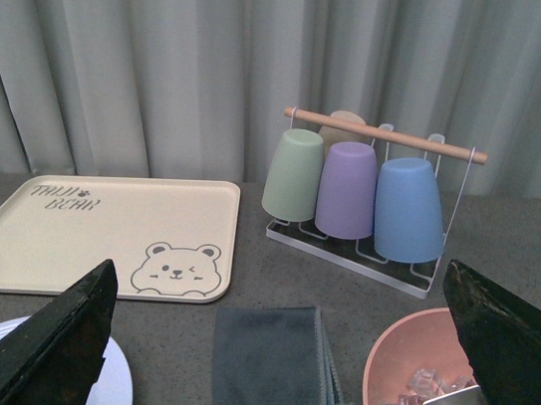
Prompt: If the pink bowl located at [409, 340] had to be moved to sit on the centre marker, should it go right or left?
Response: left

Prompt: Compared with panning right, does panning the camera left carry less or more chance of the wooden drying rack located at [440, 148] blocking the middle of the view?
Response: less

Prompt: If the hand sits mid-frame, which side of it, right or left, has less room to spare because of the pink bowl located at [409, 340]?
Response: right

